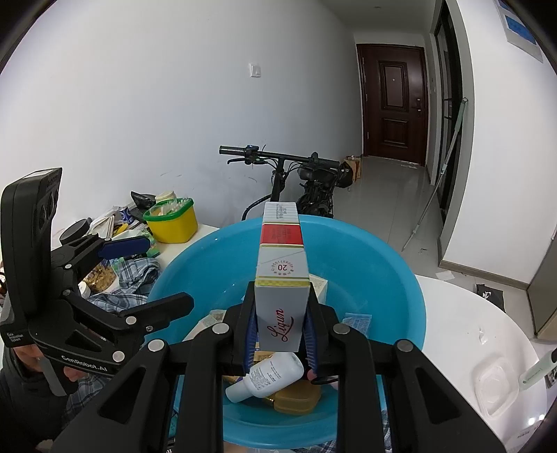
Grasp planning: width of the tall white-and-red cigarette carton in inches? Return JSON. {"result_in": 0.8}
At what distance from the camera does the plaid cloth at <138, 276> appear in inches? Return JSON. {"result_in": 14.7}
